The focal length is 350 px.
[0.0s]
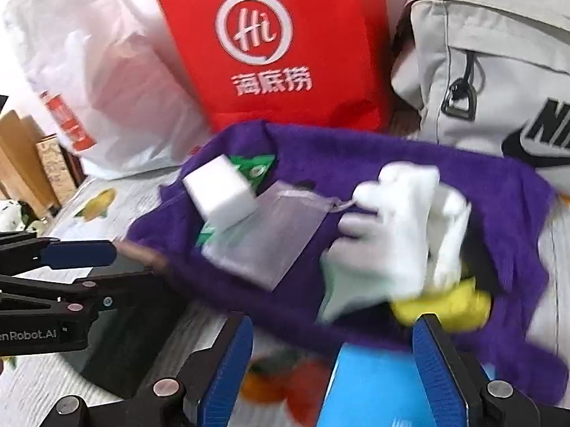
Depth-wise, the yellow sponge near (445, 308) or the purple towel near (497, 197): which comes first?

The yellow sponge

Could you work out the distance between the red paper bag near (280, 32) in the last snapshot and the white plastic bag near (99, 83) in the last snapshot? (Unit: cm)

About 22.3 centimeters

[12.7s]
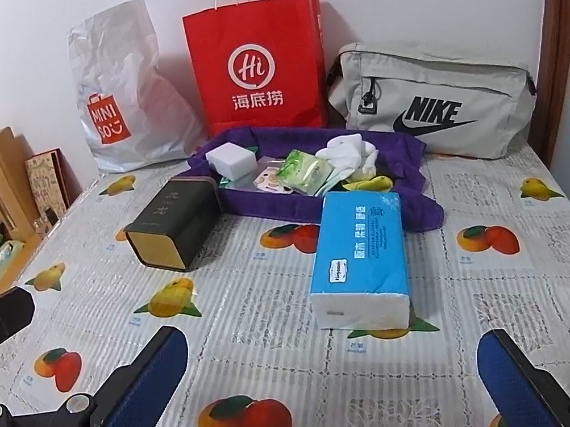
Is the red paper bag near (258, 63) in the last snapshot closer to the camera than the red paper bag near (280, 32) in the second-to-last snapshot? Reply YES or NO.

NO

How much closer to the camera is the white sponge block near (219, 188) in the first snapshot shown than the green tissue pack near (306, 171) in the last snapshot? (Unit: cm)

15.2 centimeters

